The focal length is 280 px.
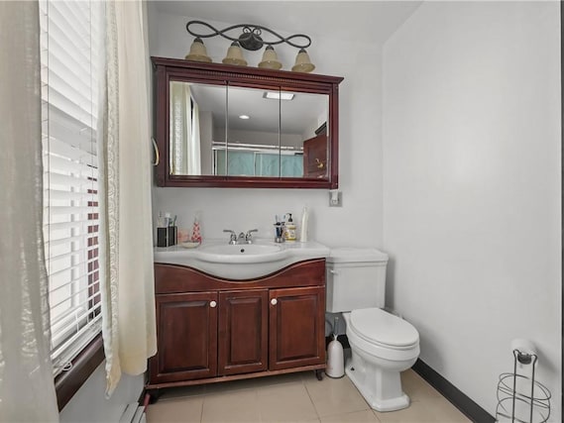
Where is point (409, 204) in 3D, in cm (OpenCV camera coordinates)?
(90, -5, 198)

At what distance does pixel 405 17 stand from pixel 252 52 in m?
1.12

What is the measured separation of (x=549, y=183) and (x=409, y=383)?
1400 millimetres

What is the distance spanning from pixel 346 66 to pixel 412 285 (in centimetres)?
175

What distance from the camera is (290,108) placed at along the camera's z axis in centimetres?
207

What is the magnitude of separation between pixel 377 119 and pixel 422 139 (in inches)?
21.8

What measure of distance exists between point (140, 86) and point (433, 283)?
1.89 meters

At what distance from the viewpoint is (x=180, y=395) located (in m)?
1.69

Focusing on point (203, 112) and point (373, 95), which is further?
point (373, 95)

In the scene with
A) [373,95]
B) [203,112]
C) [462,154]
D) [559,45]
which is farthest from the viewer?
[373,95]

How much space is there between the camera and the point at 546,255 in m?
1.13

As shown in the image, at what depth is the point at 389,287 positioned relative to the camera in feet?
7.21

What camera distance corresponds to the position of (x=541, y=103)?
1.15 meters

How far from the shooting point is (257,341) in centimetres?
170

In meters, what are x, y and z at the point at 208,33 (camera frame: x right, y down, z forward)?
(-0.53, -1.29, 2.05)

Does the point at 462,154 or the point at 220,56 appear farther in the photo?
the point at 220,56

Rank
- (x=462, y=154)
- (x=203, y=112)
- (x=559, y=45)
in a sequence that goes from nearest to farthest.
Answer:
(x=559, y=45)
(x=462, y=154)
(x=203, y=112)

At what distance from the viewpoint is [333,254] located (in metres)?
2.02

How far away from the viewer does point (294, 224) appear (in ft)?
7.10

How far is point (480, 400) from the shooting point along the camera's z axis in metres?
1.43

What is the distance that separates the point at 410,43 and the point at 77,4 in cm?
194

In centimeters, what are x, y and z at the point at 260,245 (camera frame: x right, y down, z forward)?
(-15, 23, 193)
